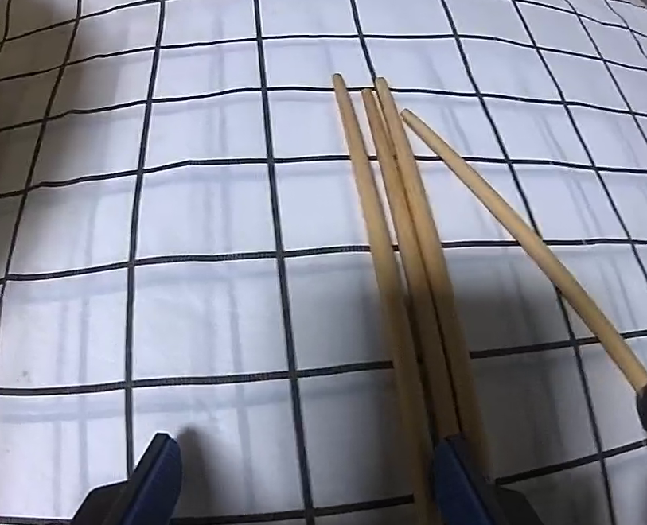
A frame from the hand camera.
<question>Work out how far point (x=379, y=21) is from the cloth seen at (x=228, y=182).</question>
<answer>A string stretched from point (x=379, y=21) to the cloth seen at (x=228, y=182) would measure 0.122 m.</answer>
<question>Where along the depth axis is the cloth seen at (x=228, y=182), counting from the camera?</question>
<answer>The range from the camera to the cloth seen at (x=228, y=182) is 0.164 m.</answer>
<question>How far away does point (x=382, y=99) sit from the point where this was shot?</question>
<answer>Point (x=382, y=99) appears at a camera distance of 0.189 m.</answer>
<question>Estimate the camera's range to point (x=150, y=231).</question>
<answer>From the lens, point (x=150, y=231) is about 0.152 m away.</answer>
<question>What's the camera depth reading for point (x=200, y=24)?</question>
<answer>Point (x=200, y=24) is at a depth of 0.211 m.</answer>
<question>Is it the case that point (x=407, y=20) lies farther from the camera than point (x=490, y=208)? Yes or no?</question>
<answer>yes</answer>
